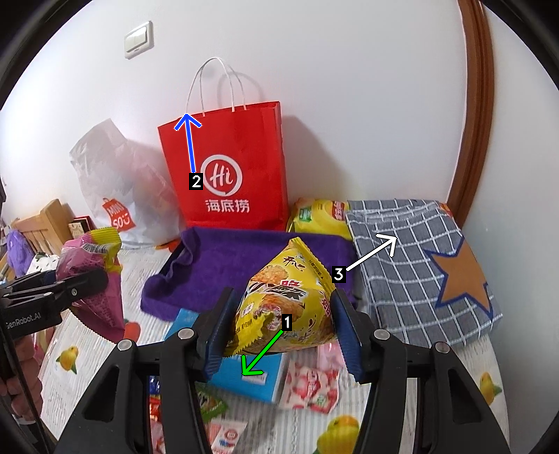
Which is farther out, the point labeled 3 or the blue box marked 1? the point labeled 3
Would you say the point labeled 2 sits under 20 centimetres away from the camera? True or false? false
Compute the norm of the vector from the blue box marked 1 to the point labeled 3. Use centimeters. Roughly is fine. roughly 35 centimetres
